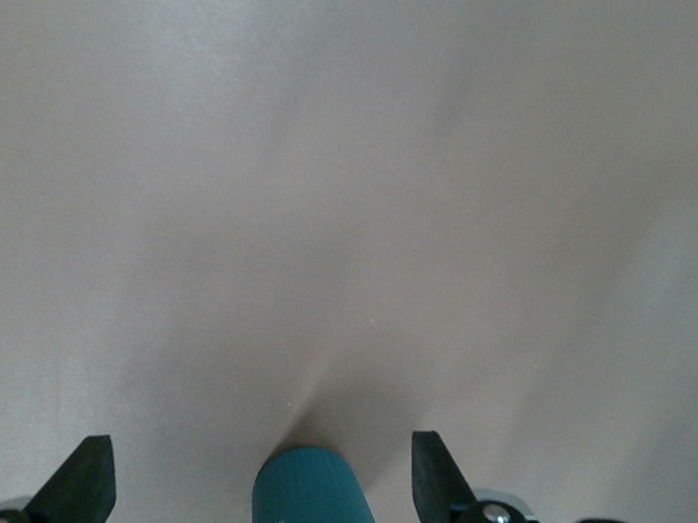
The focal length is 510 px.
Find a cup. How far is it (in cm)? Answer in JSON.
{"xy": [314, 515], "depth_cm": 28.9}
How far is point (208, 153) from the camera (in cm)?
30.2
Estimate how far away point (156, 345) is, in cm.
32.3
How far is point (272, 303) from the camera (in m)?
0.33
